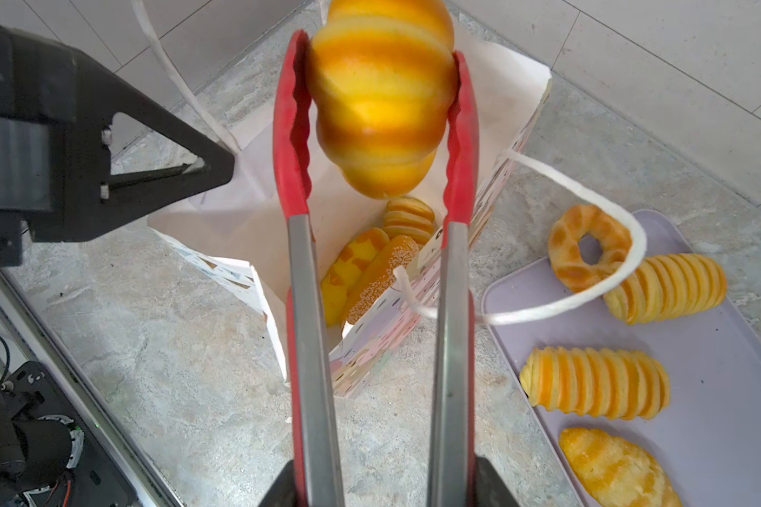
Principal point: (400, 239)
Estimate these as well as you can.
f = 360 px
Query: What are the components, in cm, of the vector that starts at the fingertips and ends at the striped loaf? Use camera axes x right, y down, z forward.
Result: [0.0, -10.8, 1.9]
